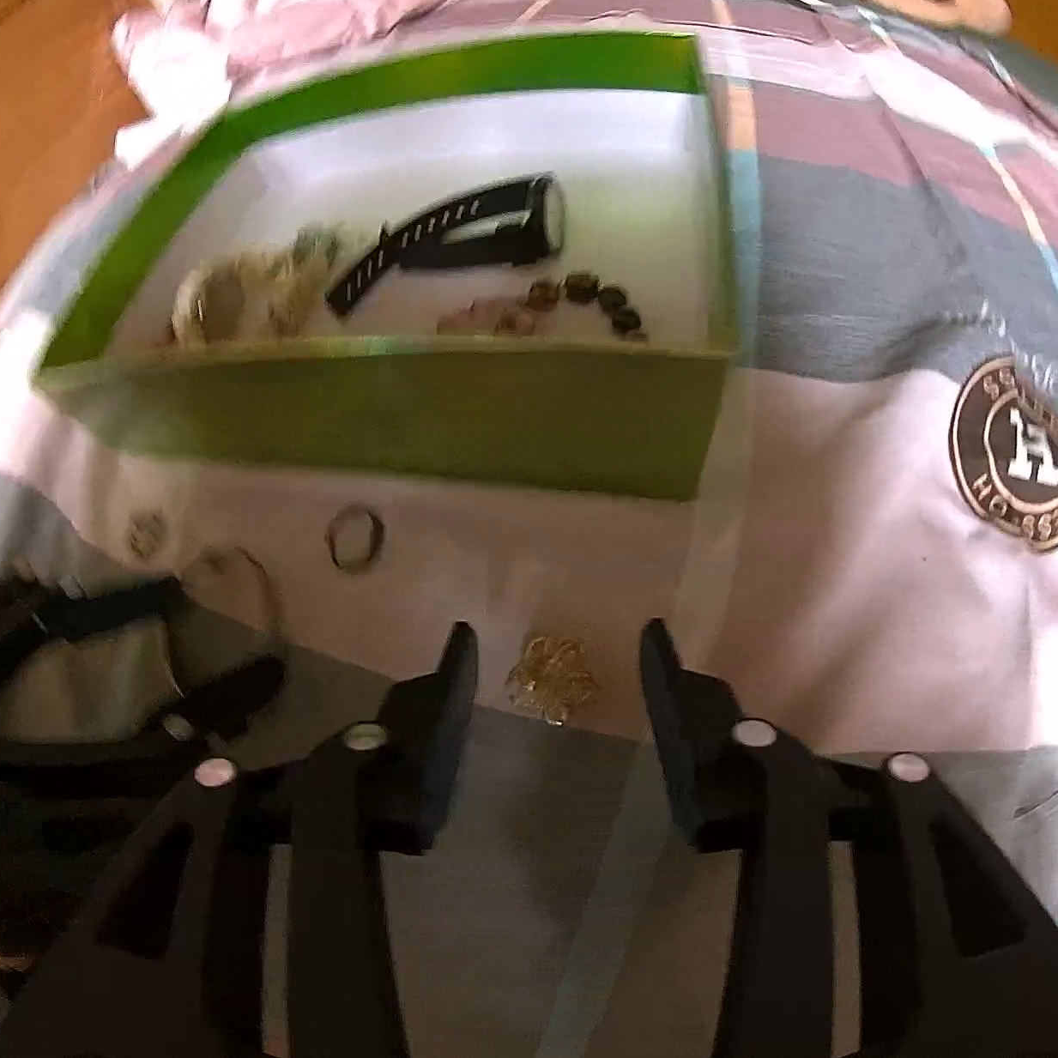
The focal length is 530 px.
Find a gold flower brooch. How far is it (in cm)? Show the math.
Position in the image: (552, 679)
Edges: (535, 718), (575, 639)
Span in pixels = √((575 − 535)² + (718 − 639)²) = 89 px
True span ≈ 2.5 cm
Depth = focal length × true span / span in pixels = 530 × 2.5 / 89 = 14.9 cm
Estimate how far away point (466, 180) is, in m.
0.232
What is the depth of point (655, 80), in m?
0.190
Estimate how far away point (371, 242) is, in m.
0.222
